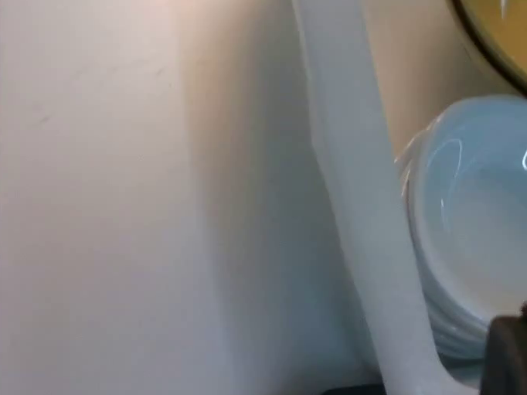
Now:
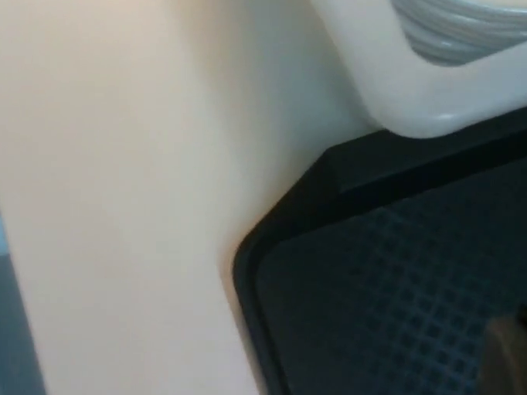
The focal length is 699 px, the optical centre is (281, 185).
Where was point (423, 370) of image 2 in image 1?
out of view
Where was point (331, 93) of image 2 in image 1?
[341, 332]
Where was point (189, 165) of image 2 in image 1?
[192, 373]
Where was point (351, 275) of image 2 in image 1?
out of view
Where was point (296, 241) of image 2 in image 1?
out of view
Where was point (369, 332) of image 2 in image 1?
out of view
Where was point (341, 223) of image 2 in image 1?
out of view
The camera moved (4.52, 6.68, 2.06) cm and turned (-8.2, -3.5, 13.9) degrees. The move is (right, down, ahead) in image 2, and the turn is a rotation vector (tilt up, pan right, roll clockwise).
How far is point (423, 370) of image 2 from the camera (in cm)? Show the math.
In image 1: out of view, so can't triangulate
Depth by eye ≈ 37.4 cm
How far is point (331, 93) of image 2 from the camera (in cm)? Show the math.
In image 1: (341, 332)
Lens distortion: small
Corrected for the turn = (341, 332) rotated by (8.2, 3.5, -13.9) degrees = (404, 208)
Shift in y = 208 - 93 = 115 px
Pixels from centre = 208 - 185 = 23 px
Depth = (focal length · move down - pixels from centre · move ahead) / shift = (699 · 6.68 - 23 · 2.06) / 115 = (4669.32 - 47.38) / 115 = 4621.94 / 115 = 40.2 cm
